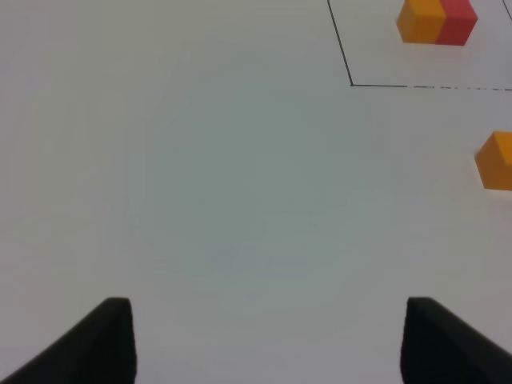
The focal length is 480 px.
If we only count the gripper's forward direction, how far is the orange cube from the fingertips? The axial distance from the jaws to the orange cube is 13.0 inches.
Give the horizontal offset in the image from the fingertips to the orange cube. With respect to the gripper tips, the lateral displacement of the orange cube is 8.6 inches right.
